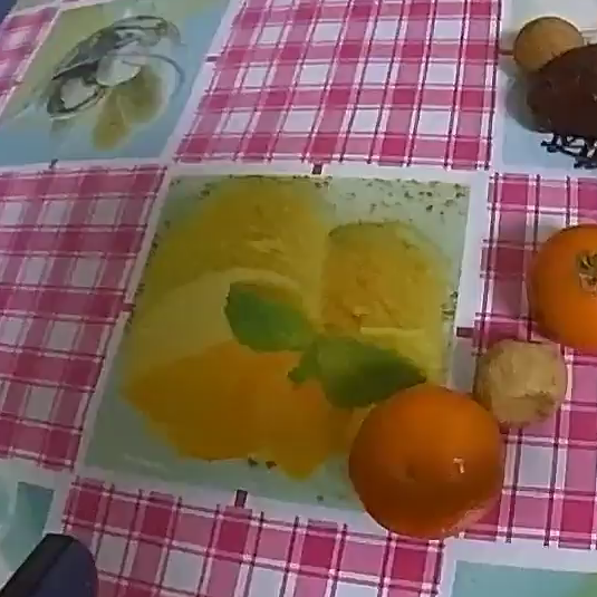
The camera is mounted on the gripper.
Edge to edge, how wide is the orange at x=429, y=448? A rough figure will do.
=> 0.04 m.
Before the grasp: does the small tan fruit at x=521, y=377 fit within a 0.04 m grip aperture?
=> Yep.
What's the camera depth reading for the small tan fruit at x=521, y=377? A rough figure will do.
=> 0.18 m.
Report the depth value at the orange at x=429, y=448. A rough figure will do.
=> 0.16 m.
